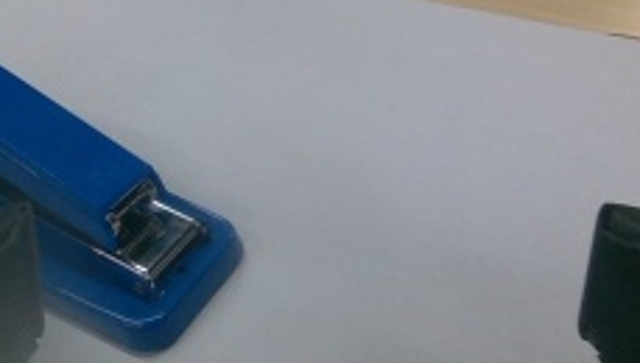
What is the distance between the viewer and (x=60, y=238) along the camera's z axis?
0.172 metres

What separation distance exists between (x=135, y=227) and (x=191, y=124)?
0.267 ft

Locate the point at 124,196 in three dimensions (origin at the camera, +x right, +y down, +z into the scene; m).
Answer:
(-0.054, 0.004, 0.162)

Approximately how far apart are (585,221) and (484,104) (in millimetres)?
67

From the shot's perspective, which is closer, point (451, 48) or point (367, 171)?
point (367, 171)

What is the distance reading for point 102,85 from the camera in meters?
0.268

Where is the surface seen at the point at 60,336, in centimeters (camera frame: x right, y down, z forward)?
(-7.5, 4.5, 16.8)

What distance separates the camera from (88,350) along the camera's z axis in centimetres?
16.4

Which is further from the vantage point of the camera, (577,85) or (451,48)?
(451,48)

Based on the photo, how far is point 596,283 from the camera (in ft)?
0.306

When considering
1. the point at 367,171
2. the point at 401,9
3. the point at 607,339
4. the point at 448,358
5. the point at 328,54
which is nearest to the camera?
the point at 607,339

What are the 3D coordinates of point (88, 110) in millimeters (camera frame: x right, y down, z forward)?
(-100, -31, 253)

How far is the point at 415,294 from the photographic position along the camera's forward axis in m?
0.179

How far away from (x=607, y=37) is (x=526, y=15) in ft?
0.235

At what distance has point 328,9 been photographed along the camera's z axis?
31.4 cm

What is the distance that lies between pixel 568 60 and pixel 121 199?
0.657ft

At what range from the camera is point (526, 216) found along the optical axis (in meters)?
0.201

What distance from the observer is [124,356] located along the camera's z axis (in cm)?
16.3

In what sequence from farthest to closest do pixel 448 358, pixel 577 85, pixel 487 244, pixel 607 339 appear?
pixel 577 85 → pixel 487 244 → pixel 448 358 → pixel 607 339

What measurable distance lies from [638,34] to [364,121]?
0.176 metres

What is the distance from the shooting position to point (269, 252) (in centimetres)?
19.1

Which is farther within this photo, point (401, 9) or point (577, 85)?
point (401, 9)

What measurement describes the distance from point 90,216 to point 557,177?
153mm
